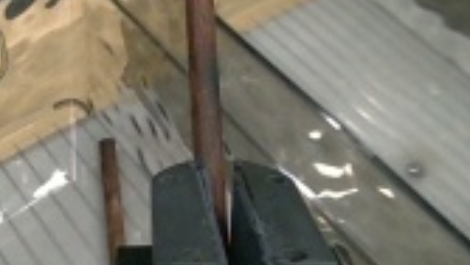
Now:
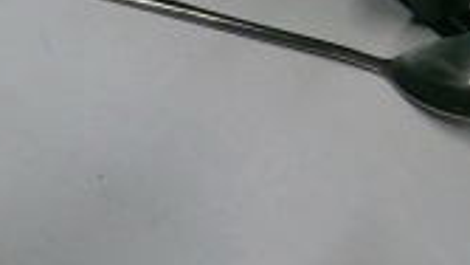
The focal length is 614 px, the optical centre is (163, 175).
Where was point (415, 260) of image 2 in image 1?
out of view
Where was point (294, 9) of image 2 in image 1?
out of view
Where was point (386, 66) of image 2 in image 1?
out of view
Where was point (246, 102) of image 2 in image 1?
out of view
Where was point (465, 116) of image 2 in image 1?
out of view
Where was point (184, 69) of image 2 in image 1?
out of view
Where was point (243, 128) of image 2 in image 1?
out of view
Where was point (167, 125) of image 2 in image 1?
out of view
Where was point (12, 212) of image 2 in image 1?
out of view
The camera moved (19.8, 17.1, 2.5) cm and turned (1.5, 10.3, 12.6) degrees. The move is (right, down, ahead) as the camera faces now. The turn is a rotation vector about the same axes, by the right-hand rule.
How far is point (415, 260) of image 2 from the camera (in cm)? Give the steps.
In image 1: out of view, so can't triangulate
Depth ≈ 14.9 cm
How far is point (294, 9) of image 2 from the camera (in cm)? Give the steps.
In image 1: out of view, so can't triangulate
Depth ≈ 20.1 cm
